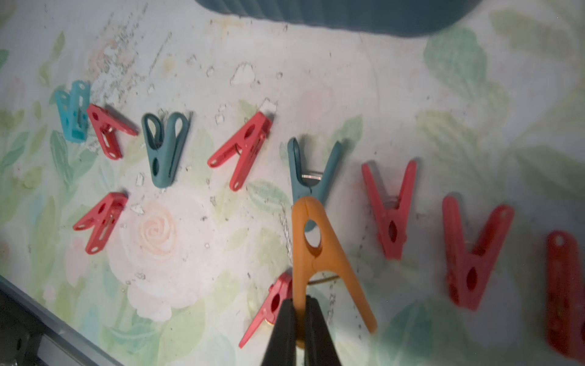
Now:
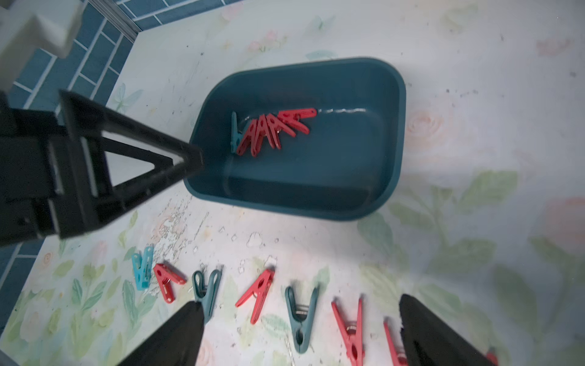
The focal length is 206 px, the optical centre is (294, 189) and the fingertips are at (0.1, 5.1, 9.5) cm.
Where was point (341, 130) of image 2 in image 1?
out of view
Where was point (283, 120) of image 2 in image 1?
out of view
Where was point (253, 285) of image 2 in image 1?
[237, 134]
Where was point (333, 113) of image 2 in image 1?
out of view
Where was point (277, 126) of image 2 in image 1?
out of view
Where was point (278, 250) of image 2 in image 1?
[281, 90]
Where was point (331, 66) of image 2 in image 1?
out of view
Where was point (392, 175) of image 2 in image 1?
out of view
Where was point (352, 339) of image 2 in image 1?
[392, 214]
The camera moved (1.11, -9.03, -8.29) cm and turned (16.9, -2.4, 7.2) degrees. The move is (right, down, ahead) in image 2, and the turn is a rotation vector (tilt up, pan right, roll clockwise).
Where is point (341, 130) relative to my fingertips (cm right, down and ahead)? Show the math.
In image 1: out of view, so can't triangulate
Estimated depth: about 27.3 cm
Right of the camera: about 6.2 cm
Down from the camera: about -7.3 cm
From the fingertips = (right, down, depth) - fingertips = (6.2, -7.3, 27.3) - (0.1, 5.1, 9.5) = (6.1, -12.4, 17.8) cm
Is that point where the fingertips would close? no
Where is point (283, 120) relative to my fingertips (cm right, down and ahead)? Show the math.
In image 1: out of view, so can't triangulate
Estimated depth: about 29.9 cm
Right of the camera: about -1.6 cm
Down from the camera: about -9.4 cm
From the fingertips = (right, down, depth) - fingertips = (-1.6, -9.4, 29.9) - (0.1, 5.1, 9.5) = (-1.7, -14.5, 20.4) cm
Is that point where the fingertips would close? no
